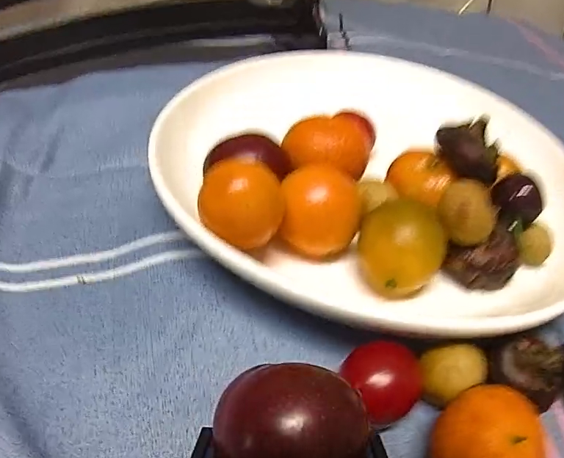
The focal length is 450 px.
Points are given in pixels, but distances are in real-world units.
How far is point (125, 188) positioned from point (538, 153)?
26.4 cm

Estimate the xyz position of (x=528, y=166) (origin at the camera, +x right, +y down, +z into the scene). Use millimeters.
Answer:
(164, -50, 273)

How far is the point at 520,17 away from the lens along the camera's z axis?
1.06 meters

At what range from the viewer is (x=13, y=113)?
317mm

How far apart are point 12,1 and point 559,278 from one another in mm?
432

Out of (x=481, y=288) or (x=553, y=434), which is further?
(x=481, y=288)

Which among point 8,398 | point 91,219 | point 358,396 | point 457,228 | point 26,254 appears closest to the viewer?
point 358,396

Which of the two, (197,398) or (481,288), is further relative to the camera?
(481,288)

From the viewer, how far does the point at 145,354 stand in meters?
0.17

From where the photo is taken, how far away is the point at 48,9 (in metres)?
0.88

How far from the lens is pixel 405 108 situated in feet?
1.04

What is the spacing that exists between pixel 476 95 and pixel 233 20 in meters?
0.21

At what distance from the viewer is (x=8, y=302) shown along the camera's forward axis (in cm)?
18.6

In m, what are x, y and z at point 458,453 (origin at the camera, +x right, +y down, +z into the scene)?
(0.058, 0.070, 0.124)

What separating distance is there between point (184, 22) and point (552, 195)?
31.3cm

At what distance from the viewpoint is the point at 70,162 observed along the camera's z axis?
272 mm

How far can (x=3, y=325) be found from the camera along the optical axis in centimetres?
17.5

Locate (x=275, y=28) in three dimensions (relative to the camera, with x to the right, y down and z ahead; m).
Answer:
(-0.006, -0.182, 0.378)

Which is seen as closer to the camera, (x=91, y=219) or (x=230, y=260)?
(x=230, y=260)

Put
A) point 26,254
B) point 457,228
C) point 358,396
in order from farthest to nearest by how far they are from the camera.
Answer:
point 26,254
point 457,228
point 358,396

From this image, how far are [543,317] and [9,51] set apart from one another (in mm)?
426

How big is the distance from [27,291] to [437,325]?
0.18m

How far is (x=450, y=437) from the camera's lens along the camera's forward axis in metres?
0.13
